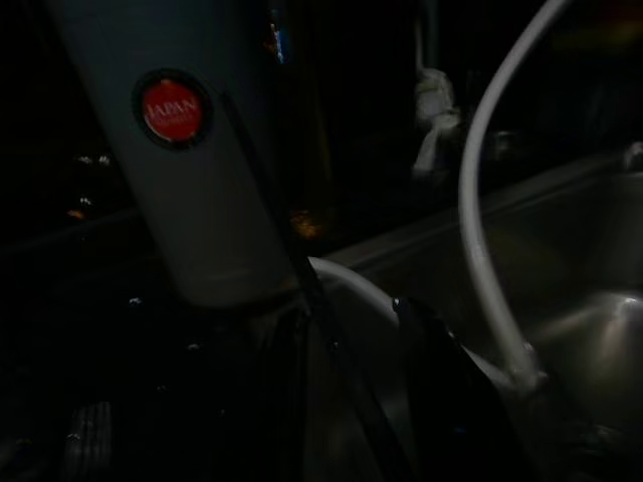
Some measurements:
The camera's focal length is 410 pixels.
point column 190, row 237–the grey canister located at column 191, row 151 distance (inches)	3
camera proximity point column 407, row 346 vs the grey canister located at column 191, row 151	point column 407, row 346
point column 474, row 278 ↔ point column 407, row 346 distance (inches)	8
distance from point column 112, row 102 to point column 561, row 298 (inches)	21
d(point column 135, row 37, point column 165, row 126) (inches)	2
